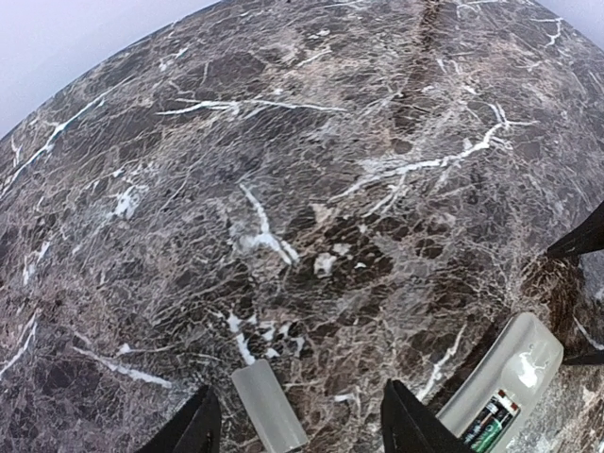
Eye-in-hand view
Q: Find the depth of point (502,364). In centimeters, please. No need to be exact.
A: 15 cm
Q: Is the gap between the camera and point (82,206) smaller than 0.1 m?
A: no
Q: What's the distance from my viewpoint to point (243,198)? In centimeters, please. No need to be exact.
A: 23 cm
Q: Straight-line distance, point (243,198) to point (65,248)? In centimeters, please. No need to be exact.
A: 16 cm
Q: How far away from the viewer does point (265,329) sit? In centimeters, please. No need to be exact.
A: 19 cm
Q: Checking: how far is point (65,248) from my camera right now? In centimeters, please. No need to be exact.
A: 22 cm
